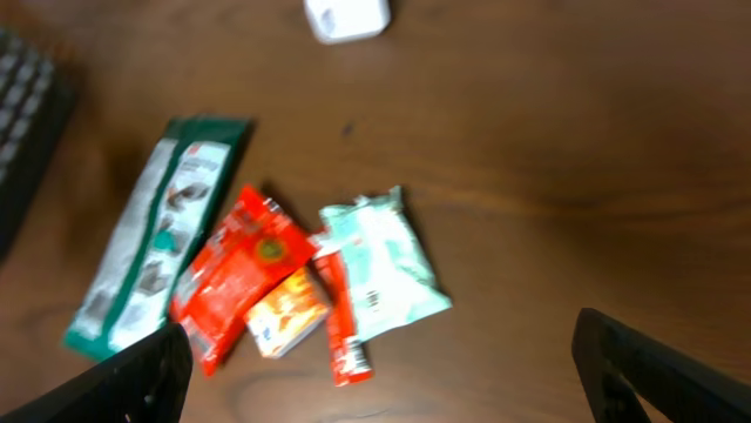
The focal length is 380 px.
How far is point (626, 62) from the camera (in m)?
0.382
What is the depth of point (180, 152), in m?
0.458
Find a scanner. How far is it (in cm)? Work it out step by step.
Location: (346, 18)
Endpoints: (309, 22), (391, 22)
Apparent size = 391 - 309 = 82 px
True size: about 9.8 cm
Distance = focal length * true size / apparent size = 380 * 9.8 / 82 = 45.4 cm
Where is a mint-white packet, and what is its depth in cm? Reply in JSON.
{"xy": [381, 264], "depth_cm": 34.9}
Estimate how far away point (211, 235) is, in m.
0.396
